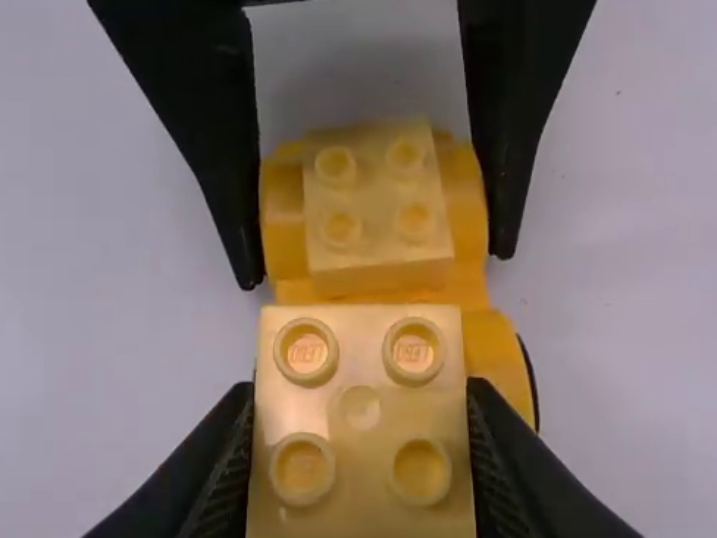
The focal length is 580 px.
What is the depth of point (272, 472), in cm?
7.9
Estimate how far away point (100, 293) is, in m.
0.160
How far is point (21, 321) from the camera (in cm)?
15.6
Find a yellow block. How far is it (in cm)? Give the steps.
Pixel: (360, 452)
Edge pixels: (254, 427), (466, 427)
Apparent size = 466 - 254 = 212 px
Real size ~ 3.1 cm
Depth = focal length * real size / apparent size = 580 * 3.1 / 212 = 8.5 cm
